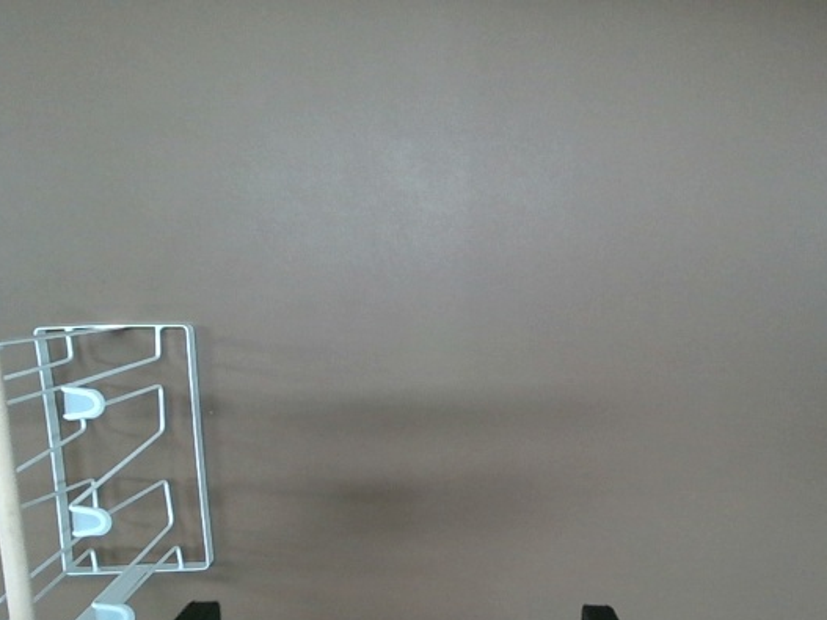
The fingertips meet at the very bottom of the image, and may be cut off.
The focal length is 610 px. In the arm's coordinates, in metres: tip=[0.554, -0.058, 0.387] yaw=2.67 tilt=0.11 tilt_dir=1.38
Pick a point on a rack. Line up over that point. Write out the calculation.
Rack: pixel (109, 383)
Going straight down, the gripper lands at: (416, 374)
Gap right in the picture ≈ -0.256 m
Gap up in the picture ≈ 0.001 m
Picture right, in the arm's axes = (cos(yaw), sin(yaw)) = (cos(2.67), sin(2.67)) = (-0.891, 0.454)
Picture up, in the arm's axes = (-sin(yaw), cos(yaw)) = (-0.454, -0.891)
Move = gap right × picture right + gap up × picture up = -0.256 × (-0.891, 0.454) + 0.001 × (-0.454, -0.891) = (0.228, -0.117) m
Goal = tip + move = (0.554, -0.058) + (0.228, -0.117) = (0.782, -0.175) m
Distance to move = √(0.228² + (-0.117)²) = 0.256 m
Lined up already (within 0.02 m)? 0.256 ≥ 0.02, so no
